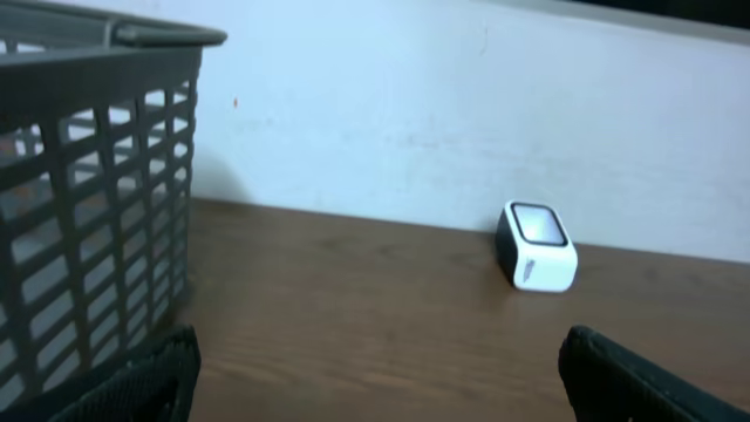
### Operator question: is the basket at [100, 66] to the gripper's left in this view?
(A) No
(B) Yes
B

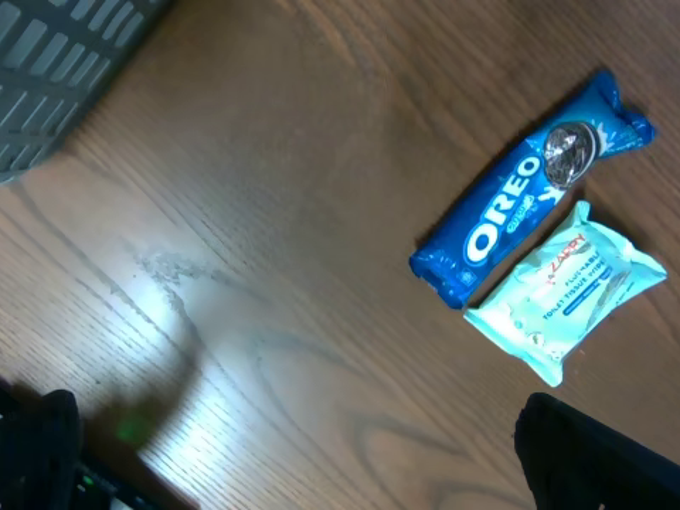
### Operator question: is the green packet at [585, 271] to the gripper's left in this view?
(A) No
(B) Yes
A

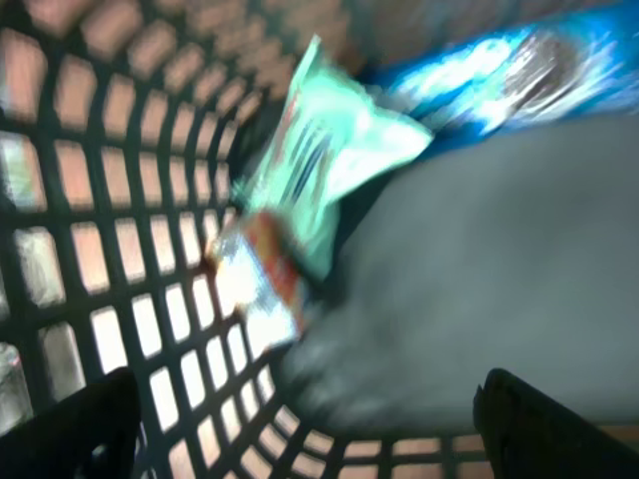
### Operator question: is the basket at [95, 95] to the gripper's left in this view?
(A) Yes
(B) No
A

